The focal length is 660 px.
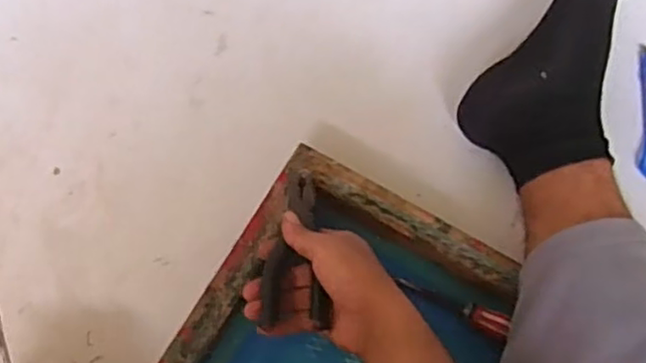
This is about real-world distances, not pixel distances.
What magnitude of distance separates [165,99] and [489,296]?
1.182 feet

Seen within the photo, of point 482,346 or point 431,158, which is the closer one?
point 482,346

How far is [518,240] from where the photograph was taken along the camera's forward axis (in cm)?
60.5

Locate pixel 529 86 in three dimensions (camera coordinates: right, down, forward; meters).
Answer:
(0.182, -0.082, 0.605)

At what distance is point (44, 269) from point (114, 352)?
105mm

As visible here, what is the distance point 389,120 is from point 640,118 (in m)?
0.25

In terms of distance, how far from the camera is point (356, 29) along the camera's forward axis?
693 mm

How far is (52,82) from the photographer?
0.65m

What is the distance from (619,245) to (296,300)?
25.9 cm

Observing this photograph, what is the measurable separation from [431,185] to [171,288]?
0.27 metres

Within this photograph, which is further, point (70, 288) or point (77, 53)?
point (77, 53)

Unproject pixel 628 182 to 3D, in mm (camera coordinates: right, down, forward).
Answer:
(301, 3, 668)

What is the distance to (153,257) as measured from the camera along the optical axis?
610 millimetres

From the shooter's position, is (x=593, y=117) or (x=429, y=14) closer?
(x=593, y=117)

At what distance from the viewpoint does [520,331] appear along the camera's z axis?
52.9 cm

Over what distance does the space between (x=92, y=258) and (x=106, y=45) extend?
0.699 feet

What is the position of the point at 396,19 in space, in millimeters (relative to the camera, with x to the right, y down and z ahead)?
(73, -161, 696)

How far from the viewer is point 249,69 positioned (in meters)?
0.68

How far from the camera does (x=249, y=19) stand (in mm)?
691

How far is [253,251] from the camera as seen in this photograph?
57.6cm

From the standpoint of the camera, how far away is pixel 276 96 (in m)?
0.67
